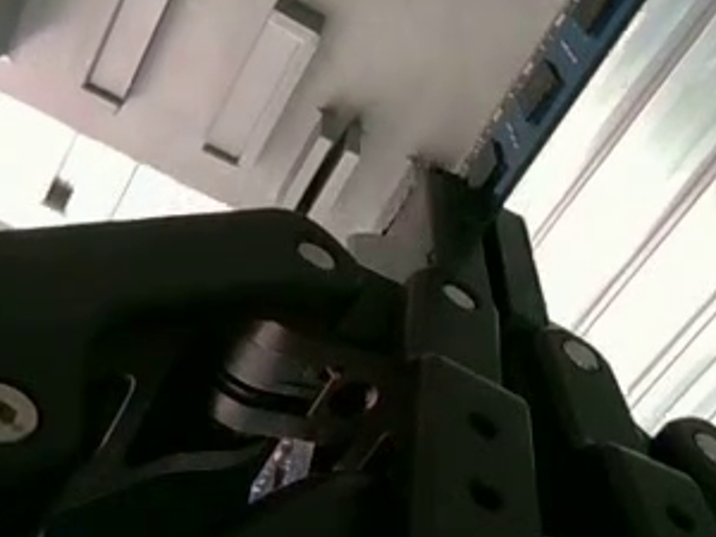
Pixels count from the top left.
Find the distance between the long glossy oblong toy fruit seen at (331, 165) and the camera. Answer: not visible
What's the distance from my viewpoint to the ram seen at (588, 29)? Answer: 153 mm
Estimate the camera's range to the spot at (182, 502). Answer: 104 mm
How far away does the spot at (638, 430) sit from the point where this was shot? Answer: 121 mm
